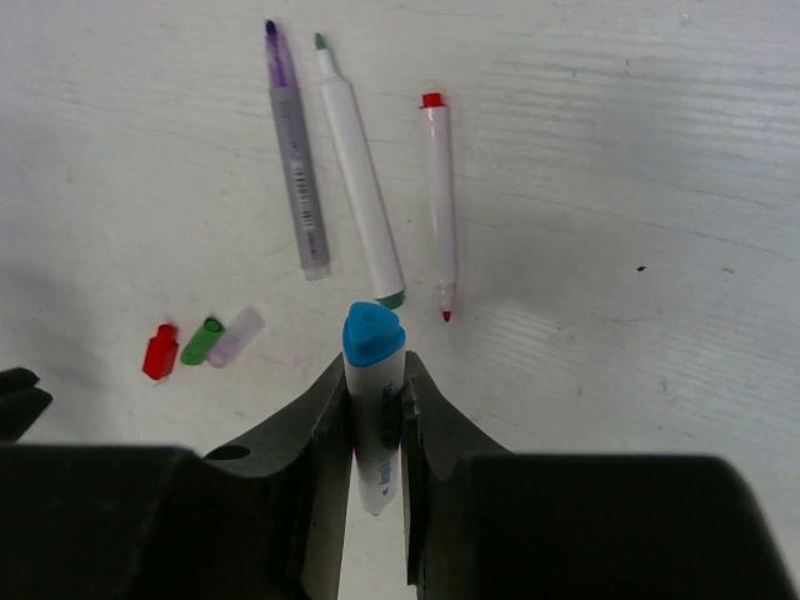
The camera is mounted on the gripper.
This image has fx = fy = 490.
the pen near (338, 93) size along longest axis: 11.1 cm
distance from the red cap near (431, 100) to the pen near (338, 93): 3.9 cm
width of the blue cap near (373, 334): 1.5 cm
the pen near (338, 93) physical width: 1.2 cm
